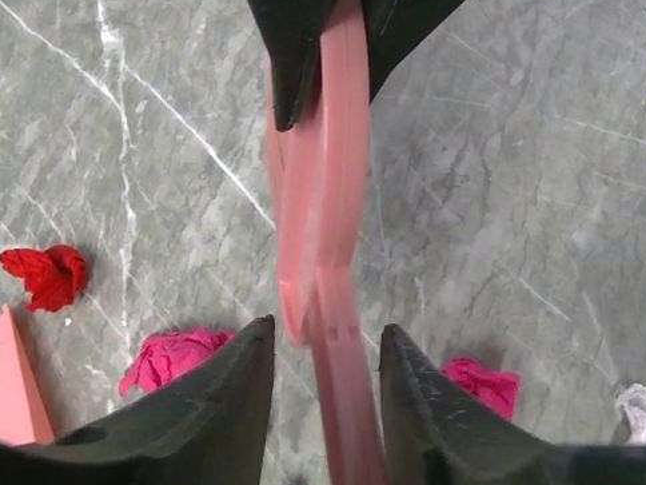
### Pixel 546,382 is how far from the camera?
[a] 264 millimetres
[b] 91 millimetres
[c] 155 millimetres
[a] 264 millimetres

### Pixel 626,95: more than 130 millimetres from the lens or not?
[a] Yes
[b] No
[a] Yes

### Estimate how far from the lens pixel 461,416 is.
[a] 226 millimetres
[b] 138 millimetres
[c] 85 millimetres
[c] 85 millimetres

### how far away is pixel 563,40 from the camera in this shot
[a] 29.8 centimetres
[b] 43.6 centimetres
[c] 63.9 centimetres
[a] 29.8 centimetres

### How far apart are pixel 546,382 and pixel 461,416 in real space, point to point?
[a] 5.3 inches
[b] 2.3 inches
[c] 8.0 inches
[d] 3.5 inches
[c] 8.0 inches

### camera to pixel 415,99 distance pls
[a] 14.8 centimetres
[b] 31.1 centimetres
[b] 31.1 centimetres

